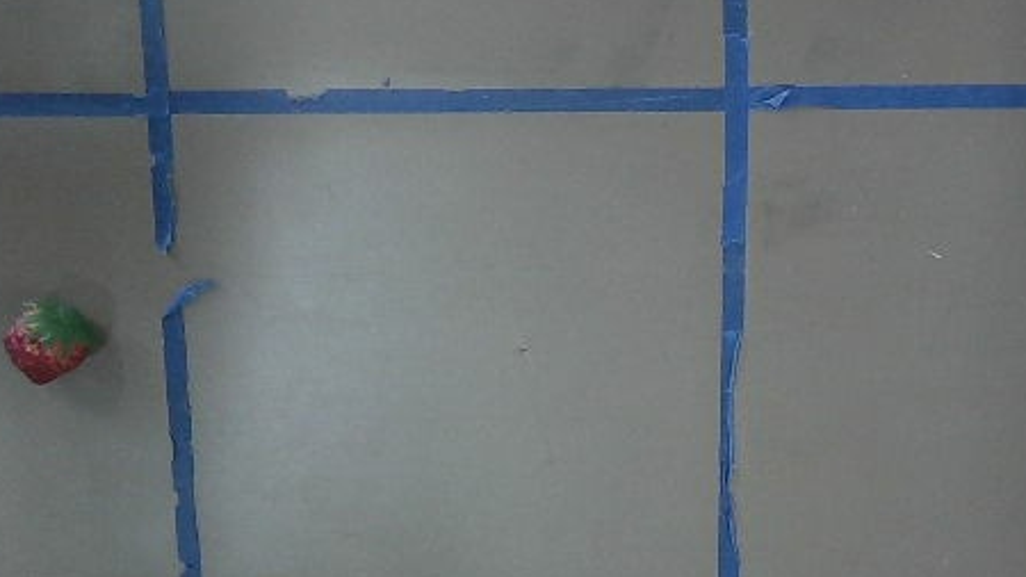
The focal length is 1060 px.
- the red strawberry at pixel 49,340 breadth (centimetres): 3.0
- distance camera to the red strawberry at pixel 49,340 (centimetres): 43.4
